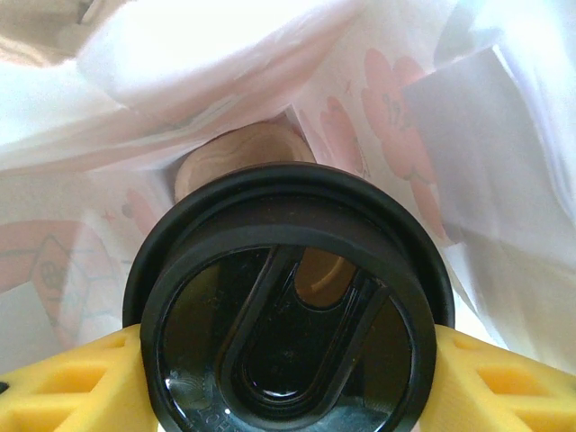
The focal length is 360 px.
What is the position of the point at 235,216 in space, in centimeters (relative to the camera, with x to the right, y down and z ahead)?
(-1.1, 0.0, 8.0)

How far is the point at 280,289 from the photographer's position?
81 millimetres

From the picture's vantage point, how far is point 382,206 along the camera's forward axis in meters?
0.090

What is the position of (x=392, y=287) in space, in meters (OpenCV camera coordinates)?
(0.023, 0.015, 0.075)

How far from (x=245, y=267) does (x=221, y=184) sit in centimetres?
2.2

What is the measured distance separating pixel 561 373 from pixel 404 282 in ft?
0.109

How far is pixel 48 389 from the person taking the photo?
0.225ft

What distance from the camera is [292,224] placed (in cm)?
7.2

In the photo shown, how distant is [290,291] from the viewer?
0.270ft

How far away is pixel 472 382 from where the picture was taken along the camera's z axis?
0.066m

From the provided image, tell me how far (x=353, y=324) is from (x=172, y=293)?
0.135ft

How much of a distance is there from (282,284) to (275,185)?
0.080ft

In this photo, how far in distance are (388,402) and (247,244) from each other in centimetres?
5.1

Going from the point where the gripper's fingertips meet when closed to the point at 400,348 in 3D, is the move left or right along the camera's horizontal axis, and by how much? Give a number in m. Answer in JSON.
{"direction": "right", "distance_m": 0.026}

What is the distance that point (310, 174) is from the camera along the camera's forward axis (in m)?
0.087

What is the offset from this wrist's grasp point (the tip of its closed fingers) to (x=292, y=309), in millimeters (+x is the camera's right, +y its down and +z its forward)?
(1, -13, -10)

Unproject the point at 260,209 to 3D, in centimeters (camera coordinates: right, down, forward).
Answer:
(-0.5, -0.2, 8.1)

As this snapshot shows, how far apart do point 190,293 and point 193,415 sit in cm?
3.1

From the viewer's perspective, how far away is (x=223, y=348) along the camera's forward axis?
3.26 inches

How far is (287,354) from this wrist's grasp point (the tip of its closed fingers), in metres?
0.008

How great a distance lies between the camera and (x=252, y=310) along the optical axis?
80 millimetres
